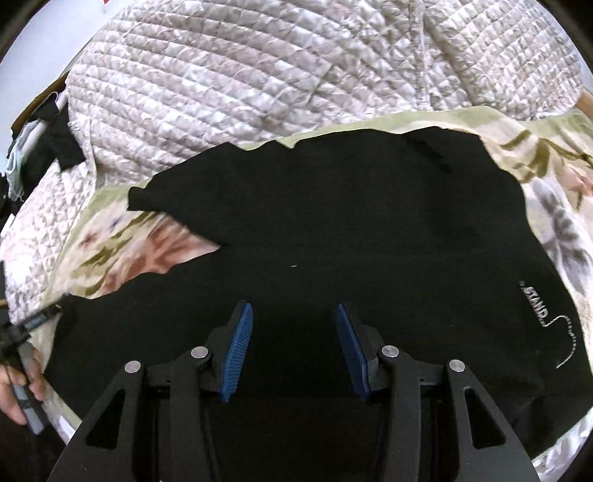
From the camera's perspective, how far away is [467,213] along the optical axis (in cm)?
16.9

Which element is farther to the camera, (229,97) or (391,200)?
(229,97)

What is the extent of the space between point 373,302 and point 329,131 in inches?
11.59

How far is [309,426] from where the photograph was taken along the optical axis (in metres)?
0.106

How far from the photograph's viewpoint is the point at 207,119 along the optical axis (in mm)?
383

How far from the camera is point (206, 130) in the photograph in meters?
0.396

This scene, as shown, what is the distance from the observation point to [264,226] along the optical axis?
0.223 meters

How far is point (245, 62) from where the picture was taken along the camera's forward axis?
31.6 cm

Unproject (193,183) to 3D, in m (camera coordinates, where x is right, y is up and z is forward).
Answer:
(-0.146, 0.082, 0.302)

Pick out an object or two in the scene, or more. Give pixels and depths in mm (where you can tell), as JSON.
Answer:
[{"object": "quilted pale bedspread", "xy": [257, 71], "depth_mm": 325}, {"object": "white wall", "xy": [37, 41]}, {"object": "floral blanket", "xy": [143, 245], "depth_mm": 272}]

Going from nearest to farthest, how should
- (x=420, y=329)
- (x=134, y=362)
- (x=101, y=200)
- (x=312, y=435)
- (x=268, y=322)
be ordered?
(x=134, y=362)
(x=312, y=435)
(x=420, y=329)
(x=268, y=322)
(x=101, y=200)

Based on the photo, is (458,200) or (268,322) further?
(458,200)

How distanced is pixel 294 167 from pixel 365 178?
88 millimetres

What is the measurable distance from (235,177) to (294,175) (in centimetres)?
7.9

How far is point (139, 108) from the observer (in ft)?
1.168

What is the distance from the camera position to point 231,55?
30.9 centimetres

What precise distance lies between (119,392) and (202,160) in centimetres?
36.5

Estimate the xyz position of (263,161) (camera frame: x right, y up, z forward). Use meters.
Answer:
(-0.042, 0.103, 0.287)
